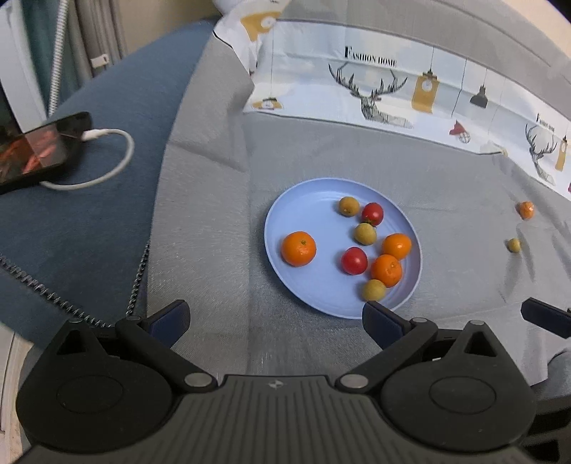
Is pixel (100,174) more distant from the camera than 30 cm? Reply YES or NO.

NO

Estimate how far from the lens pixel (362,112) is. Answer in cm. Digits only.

50.6

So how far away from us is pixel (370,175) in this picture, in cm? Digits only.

39.5

